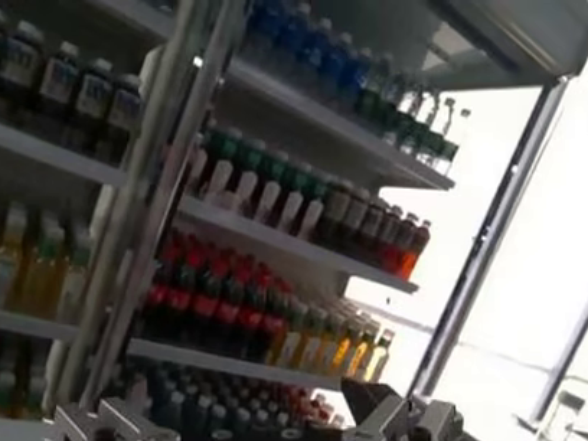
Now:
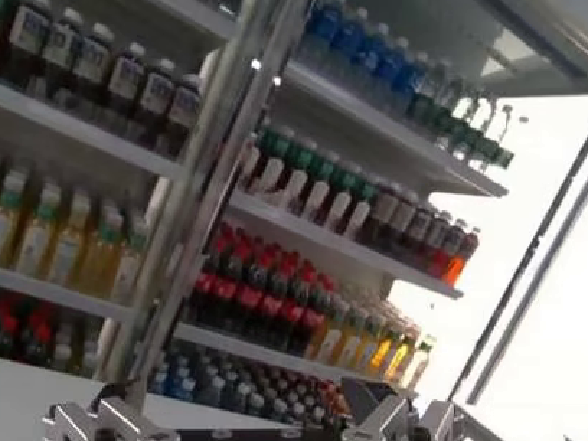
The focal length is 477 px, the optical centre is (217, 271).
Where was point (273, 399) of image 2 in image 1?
[235, 409]
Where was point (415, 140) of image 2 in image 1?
[363, 136]
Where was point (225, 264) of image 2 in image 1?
[177, 273]
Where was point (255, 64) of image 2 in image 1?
[197, 61]
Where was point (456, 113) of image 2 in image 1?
[401, 107]
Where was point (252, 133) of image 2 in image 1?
[198, 133]
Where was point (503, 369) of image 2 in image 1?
[456, 355]
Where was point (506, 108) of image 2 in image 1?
[449, 102]
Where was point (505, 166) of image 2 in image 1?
[450, 158]
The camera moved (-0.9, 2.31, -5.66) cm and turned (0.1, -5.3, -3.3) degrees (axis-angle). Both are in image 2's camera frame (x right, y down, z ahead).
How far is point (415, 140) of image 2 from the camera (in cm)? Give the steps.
Same point in image 1: (363, 136)
Lens distortion: small
Corrected for the turn = (363, 136) rotated by (-0.1, 5.3, 3.3) degrees = (421, 142)
Disparity in x = 421 − 415 = 6 px, too small to triangulate
Depth by eye ≈ 129.4 cm
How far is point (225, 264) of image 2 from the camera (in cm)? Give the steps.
Same point in image 1: (177, 273)
Lens distortion: small
Corrected for the turn = (177, 273) rotated by (-0.1, 5.3, 3.3) degrees = (221, 273)
Disparity in y = 273 − 264 = 9 px, too small to triangulate
Depth by eye ≈ 121.3 cm
